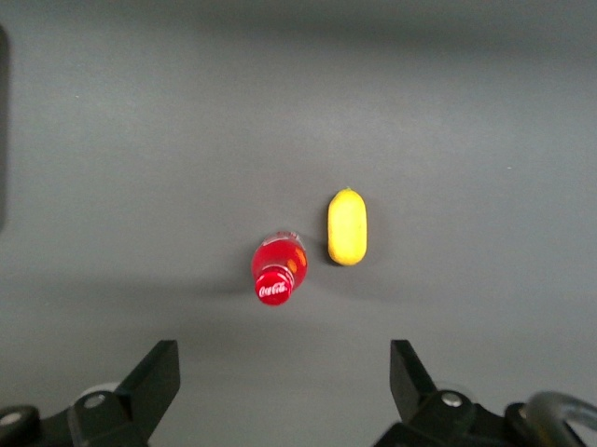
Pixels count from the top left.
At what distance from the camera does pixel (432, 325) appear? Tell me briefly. Roughly 460 millimetres.
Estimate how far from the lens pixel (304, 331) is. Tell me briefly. Approximately 457 millimetres.
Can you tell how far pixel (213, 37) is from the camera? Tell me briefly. Its depth is about 423 millimetres.
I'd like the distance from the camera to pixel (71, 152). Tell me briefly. Somewhere near 431 millimetres.
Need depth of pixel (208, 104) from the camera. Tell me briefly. Approximately 429 millimetres.
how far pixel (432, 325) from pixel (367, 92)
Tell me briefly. ~304 millimetres
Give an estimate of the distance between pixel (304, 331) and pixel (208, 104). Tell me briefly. I'd say 305 millimetres.
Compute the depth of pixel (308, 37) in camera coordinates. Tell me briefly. Close to 426 millimetres.
